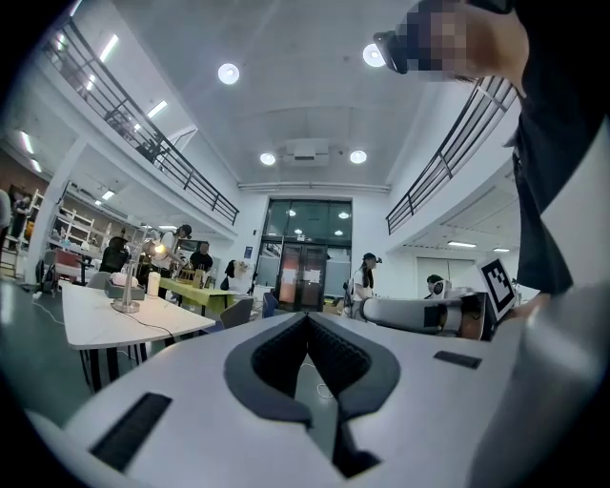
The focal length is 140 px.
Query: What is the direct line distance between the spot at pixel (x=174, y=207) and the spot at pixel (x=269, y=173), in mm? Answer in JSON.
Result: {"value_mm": 4003}
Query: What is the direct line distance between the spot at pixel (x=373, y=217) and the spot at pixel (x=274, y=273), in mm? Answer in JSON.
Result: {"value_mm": 4210}
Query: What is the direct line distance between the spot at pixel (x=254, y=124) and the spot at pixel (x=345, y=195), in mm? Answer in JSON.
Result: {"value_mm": 4201}
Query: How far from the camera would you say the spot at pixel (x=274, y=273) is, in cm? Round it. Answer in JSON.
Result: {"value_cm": 516}
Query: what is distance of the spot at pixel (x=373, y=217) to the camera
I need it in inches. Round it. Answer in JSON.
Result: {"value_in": 201}
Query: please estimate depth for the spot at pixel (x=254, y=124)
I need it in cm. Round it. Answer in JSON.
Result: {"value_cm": 384}
